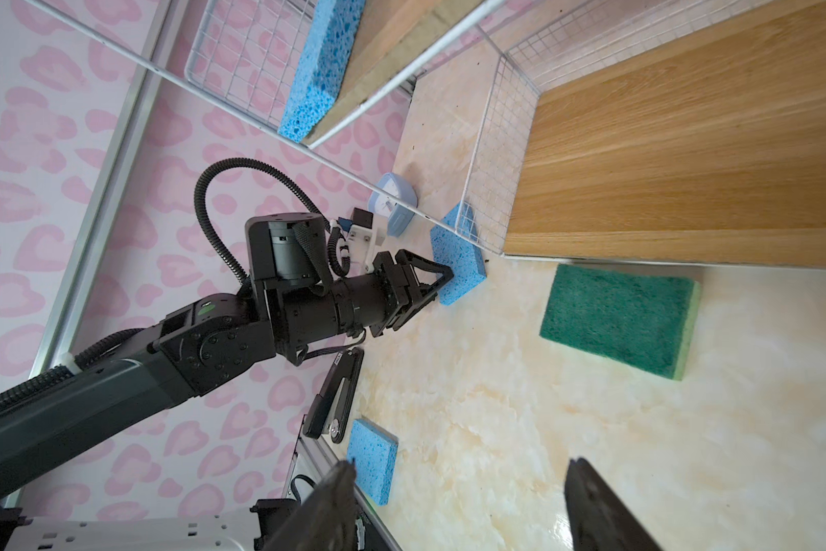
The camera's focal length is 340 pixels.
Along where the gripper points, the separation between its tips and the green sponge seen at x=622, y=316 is 17 centimeters.
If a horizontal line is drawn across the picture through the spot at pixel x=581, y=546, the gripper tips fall above it.
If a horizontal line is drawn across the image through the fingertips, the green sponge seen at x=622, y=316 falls above it.
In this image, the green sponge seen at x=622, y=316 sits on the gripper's right.
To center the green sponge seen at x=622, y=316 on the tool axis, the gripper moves 13 centimeters to the right and 6 centimeters down.
